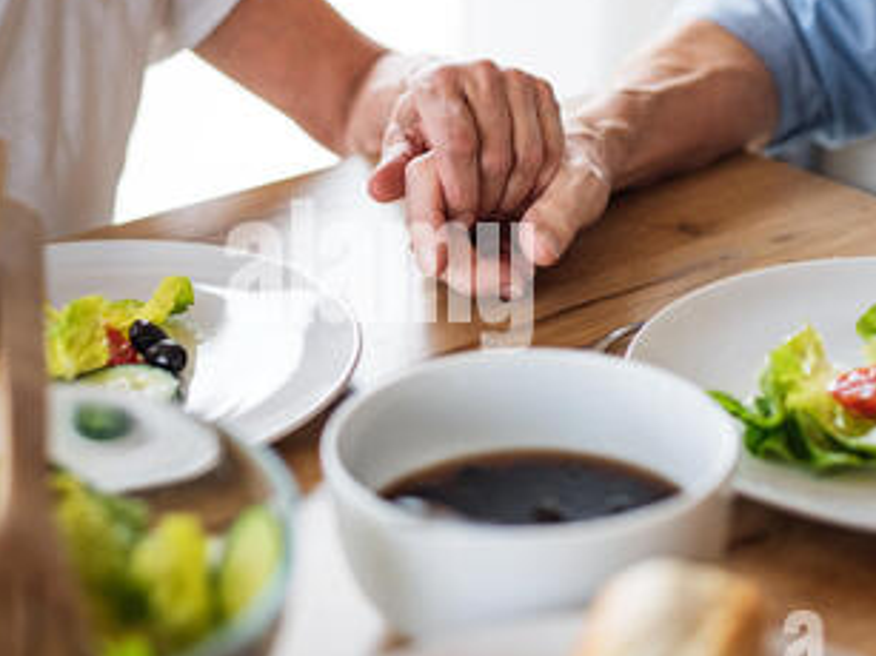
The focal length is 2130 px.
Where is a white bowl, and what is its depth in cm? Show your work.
Pixel: (509, 420)
Edges: (338, 514), (737, 443)
Size in pixels = √((737 - 338)² + (514 - 443)²) = 405 px
Physical size ≈ 15.2 cm
Depth = focal length × physical size / size in pixels = 2130 × 15.2 / 405 = 79.9 cm
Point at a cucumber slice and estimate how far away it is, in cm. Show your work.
Pixel: (249, 560)
Edges: (229, 617), (266, 509)
Size in pixels = √((266 - 229)² + (617 - 509)²) = 114 px
Physical size ≈ 3.7 cm
Depth = focal length × physical size / size in pixels = 2130 × 3.7 / 114 = 69.1 cm
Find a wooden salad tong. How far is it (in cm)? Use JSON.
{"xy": [18, 546], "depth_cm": 63.6}
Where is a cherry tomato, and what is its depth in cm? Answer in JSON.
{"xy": [874, 392], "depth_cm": 93.4}
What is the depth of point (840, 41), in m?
1.45
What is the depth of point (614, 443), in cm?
82.1
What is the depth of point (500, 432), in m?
0.83
